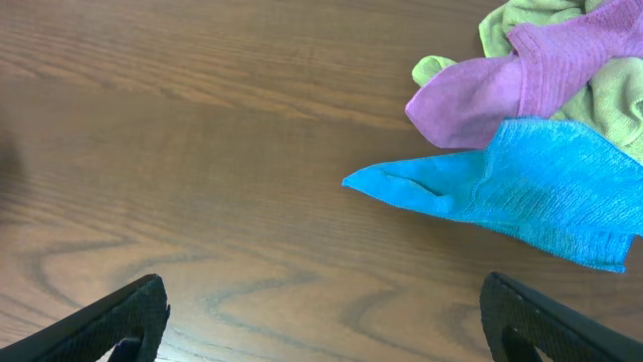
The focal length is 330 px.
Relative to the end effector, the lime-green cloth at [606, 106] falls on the right.
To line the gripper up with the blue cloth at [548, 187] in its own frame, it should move 23.6 centimeters right and 7.5 centimeters down.
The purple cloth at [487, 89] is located 33.4 centimeters from the end effector's fingertips.
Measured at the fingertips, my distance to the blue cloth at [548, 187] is 33.9 centimeters.
